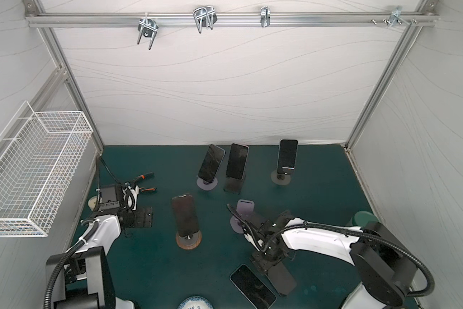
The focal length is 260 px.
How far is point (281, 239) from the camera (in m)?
0.639
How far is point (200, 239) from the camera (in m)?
0.941
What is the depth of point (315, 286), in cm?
84.0
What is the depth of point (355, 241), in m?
0.493
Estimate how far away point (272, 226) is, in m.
0.672
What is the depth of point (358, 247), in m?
0.479
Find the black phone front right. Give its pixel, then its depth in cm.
(242, 276), 84.9 cm
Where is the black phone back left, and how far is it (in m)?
(214, 157), 1.013 m
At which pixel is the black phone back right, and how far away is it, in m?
(287, 156), 1.020 m
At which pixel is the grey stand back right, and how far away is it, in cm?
(279, 179), 112.9 cm
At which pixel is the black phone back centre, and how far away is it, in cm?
(236, 164), 104.0 cm
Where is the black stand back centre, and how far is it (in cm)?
(233, 185), 111.1 cm
